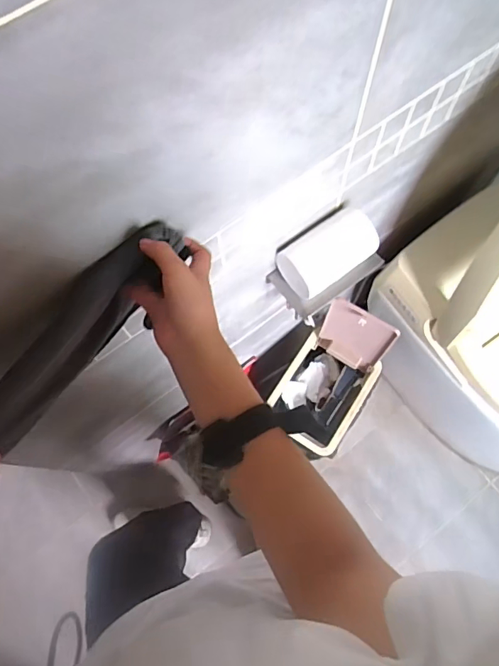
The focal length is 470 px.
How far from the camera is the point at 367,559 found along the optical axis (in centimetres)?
33.4

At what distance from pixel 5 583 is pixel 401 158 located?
4.436 ft

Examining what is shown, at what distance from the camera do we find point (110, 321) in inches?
18.10

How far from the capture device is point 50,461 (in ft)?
2.71

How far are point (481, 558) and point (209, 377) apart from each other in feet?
3.90

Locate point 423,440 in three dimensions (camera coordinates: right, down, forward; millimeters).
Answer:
(500, 308, 1345)

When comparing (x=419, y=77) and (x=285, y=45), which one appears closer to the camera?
(x=285, y=45)

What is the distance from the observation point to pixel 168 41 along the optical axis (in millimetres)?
295

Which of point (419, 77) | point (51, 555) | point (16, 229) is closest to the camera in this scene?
point (16, 229)

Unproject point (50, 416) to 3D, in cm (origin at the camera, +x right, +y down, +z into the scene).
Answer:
(-30.9, 12.9, 72.9)

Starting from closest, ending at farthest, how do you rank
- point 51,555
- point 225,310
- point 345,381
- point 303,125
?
point 303,125
point 225,310
point 345,381
point 51,555

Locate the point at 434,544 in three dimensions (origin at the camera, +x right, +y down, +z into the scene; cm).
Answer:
(48.3, 55.2, 122.4)

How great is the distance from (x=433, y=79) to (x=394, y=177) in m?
0.18

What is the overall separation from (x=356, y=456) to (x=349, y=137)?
0.98 metres

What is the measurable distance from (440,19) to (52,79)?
16.13 inches

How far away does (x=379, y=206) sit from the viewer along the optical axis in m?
0.81

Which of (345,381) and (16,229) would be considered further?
(345,381)

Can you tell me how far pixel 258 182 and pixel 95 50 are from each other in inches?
10.09

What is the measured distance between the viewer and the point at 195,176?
0.42 m

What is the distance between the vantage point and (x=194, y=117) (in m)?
0.36

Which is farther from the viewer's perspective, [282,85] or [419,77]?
[419,77]

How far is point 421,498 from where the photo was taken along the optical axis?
1278mm

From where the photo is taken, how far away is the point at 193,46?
0.31 meters
